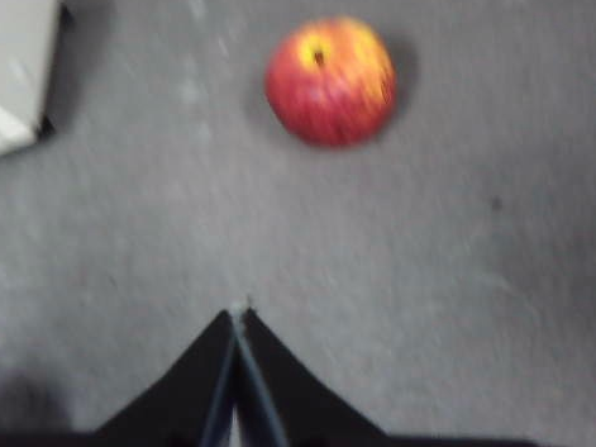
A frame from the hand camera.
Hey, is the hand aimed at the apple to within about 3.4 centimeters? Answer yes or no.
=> No
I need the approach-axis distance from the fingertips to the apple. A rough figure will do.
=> 22 centimeters
